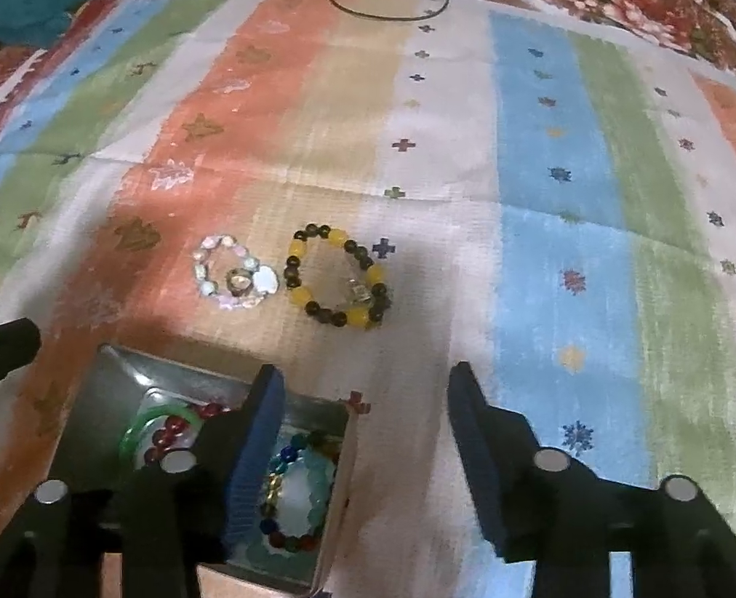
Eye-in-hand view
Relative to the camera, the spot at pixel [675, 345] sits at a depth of 28 cm.
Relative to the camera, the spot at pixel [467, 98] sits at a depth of 41 cm.
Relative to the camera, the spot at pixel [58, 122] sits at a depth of 40 cm.
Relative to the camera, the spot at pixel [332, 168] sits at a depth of 36 cm.
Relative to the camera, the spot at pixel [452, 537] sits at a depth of 22 cm.
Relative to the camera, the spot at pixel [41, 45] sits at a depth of 49 cm.
